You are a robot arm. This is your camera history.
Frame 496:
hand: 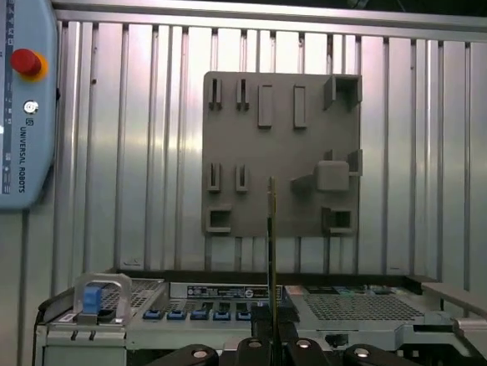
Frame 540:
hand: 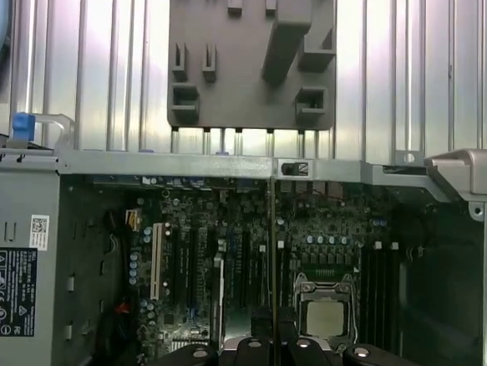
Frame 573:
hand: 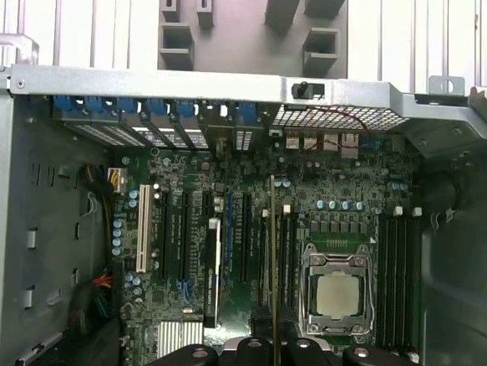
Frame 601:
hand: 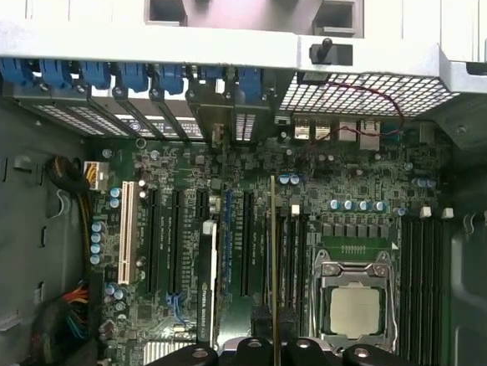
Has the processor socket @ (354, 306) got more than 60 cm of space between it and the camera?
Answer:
No.
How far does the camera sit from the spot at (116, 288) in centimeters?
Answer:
~27.9 cm.
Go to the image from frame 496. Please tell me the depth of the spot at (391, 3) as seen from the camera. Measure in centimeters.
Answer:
~133.1 cm.
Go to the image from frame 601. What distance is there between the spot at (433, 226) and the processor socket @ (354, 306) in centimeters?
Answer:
~10.3 cm.
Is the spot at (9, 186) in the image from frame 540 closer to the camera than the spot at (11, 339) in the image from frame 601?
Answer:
No.
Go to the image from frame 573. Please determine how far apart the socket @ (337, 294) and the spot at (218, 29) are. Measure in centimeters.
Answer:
~30.9 cm.
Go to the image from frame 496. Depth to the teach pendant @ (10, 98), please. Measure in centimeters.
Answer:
~41.0 cm.
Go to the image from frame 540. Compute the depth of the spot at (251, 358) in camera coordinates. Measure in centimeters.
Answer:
~10.4 cm.
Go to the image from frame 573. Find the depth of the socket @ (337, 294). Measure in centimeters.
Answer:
~33.1 cm.
